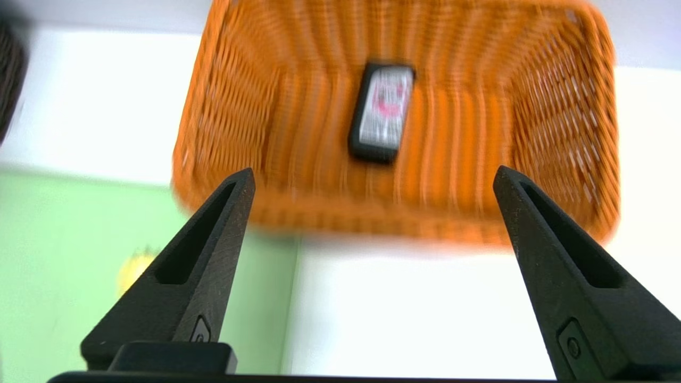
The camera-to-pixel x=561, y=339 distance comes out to 7.9 cm.
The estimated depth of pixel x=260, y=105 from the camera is 31.6 cm.
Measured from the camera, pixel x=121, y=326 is 6.4 cm away.
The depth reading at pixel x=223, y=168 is 26.8 cm.
